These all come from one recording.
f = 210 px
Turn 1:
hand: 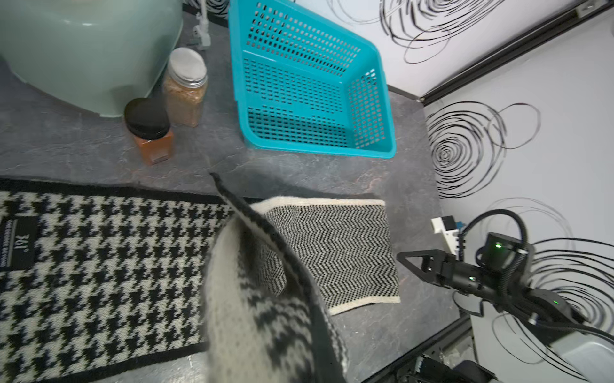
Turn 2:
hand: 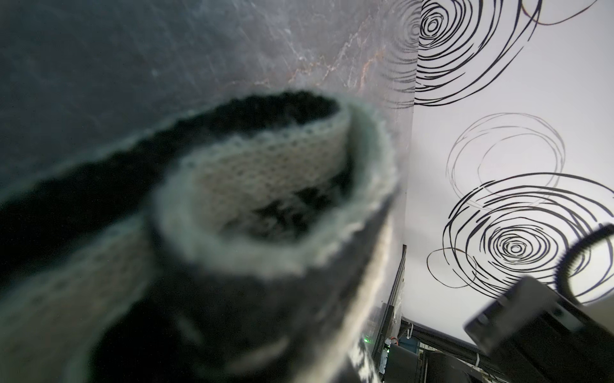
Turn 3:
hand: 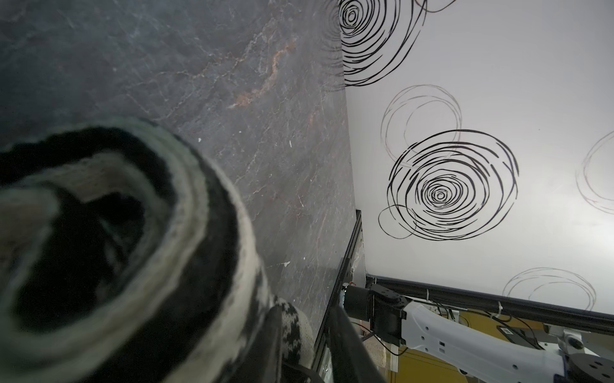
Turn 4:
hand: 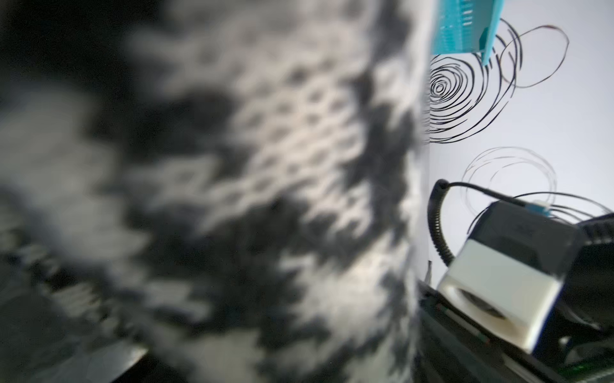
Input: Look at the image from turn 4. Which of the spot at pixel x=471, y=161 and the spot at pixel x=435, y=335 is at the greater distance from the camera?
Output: spot at pixel x=471, y=161
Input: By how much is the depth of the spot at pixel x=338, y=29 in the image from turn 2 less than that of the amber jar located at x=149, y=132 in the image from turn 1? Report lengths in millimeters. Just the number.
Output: 110
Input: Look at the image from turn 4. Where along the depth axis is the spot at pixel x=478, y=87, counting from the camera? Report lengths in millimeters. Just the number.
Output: 584
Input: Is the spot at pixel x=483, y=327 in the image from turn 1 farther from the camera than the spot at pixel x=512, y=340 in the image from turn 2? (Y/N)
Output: Y.
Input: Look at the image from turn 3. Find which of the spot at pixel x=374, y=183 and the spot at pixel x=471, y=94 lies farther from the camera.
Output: spot at pixel x=374, y=183
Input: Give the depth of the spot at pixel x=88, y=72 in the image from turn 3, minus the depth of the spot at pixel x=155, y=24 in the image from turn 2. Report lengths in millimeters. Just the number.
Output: 52
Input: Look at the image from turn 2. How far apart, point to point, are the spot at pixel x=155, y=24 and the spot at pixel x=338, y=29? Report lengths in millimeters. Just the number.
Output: 108
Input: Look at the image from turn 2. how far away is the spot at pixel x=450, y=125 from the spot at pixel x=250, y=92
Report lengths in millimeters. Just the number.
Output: 547
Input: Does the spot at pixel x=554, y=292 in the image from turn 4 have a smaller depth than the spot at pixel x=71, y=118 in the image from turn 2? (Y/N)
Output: N.
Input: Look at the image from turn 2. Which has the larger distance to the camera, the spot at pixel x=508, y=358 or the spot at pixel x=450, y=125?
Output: spot at pixel x=450, y=125
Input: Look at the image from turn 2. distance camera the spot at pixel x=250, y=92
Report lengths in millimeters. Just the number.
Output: 77
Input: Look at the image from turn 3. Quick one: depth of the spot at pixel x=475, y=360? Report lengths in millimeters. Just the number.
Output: 326
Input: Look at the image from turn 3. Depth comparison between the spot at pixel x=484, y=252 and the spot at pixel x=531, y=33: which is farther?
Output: spot at pixel x=484, y=252
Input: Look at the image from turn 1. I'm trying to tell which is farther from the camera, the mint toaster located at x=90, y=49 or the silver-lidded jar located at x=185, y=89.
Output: silver-lidded jar
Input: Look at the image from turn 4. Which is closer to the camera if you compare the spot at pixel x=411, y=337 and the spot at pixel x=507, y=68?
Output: spot at pixel x=411, y=337
